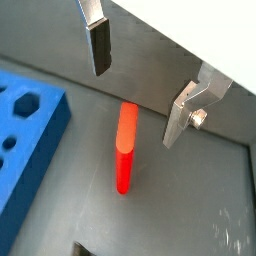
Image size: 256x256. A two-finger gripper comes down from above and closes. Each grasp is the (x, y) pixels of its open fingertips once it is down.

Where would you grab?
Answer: [[109, 141], [142, 148]]

